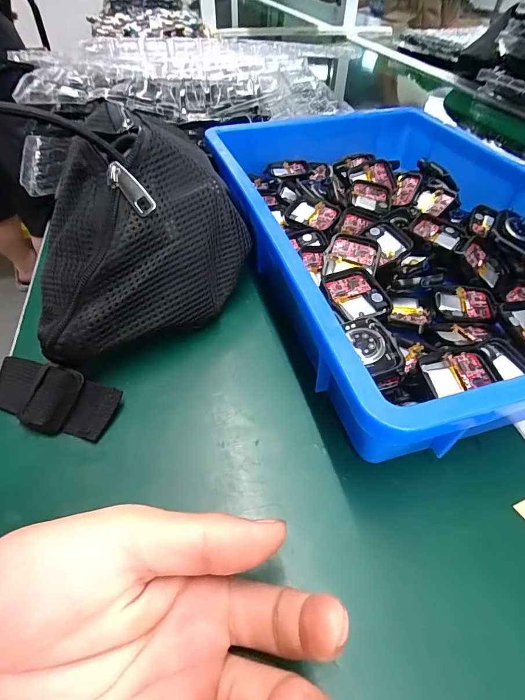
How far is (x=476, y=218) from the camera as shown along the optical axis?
12.44 inches

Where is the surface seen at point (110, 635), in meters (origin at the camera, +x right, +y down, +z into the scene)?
(-0.050, 0.093, 0.121)

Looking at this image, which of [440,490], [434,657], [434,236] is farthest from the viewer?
[434,236]

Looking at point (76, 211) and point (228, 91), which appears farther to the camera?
point (228, 91)

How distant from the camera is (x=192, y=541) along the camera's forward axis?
0.135m

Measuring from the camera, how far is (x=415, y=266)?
0.281 metres

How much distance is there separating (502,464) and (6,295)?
1593 millimetres

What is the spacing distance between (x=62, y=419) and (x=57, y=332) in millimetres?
51

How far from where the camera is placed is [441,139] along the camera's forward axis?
38.7 cm

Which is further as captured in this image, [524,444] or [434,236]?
[434,236]

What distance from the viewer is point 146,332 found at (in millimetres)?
241

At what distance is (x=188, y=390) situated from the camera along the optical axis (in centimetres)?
24.1

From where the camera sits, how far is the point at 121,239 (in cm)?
22.4

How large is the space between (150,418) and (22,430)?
7.4cm

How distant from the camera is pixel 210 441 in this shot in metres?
0.214

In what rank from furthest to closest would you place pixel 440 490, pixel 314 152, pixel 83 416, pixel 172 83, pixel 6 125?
pixel 6 125
pixel 314 152
pixel 172 83
pixel 83 416
pixel 440 490

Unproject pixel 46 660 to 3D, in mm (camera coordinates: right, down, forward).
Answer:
(-67, 96, 115)

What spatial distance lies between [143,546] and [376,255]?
234 mm

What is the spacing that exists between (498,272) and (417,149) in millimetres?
204

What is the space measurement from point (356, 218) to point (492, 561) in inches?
9.66

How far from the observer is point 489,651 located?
0.492 ft

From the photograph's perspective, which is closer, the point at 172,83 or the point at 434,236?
the point at 434,236

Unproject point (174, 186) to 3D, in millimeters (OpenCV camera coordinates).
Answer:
(-57, -107, 243)
